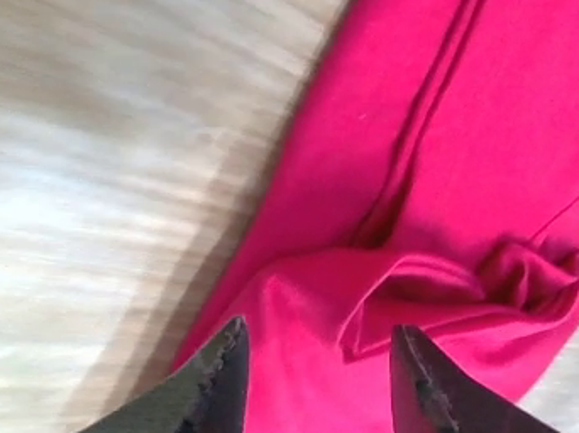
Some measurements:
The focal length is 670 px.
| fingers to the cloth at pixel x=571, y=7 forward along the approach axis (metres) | 0.10 |
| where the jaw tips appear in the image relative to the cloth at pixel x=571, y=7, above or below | below |
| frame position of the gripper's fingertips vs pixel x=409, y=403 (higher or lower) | higher |
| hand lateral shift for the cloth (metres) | right by 0.07 |
